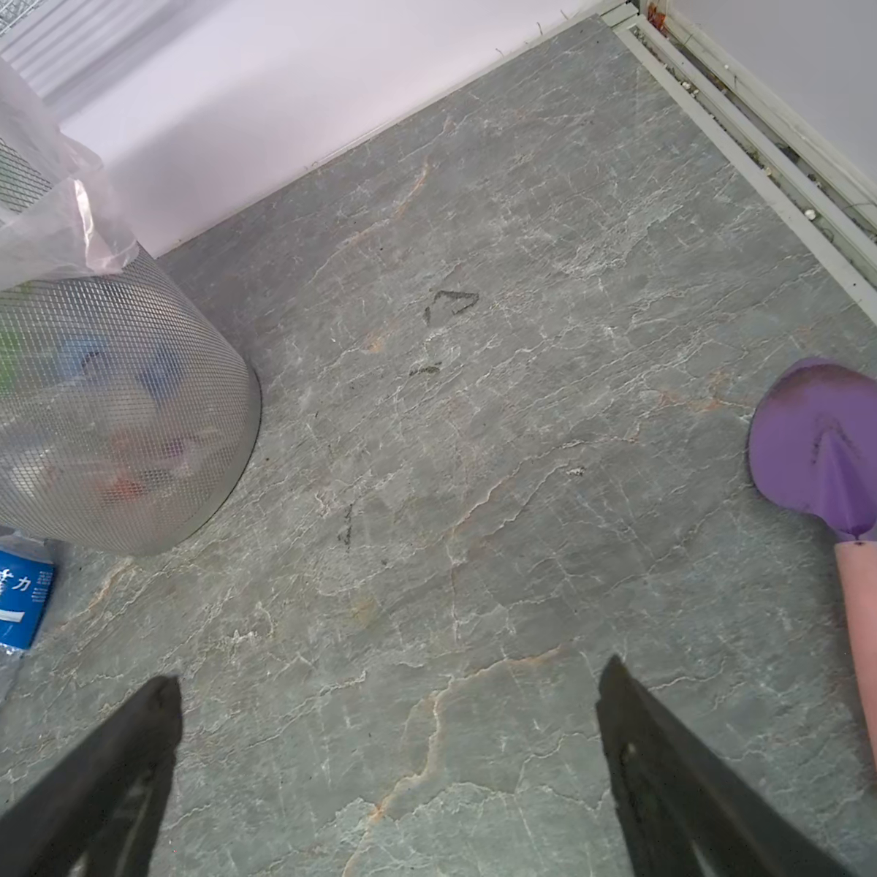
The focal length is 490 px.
Straight-line range from the fingertips to the purple trowel @ (845, 448): 27.6 cm.
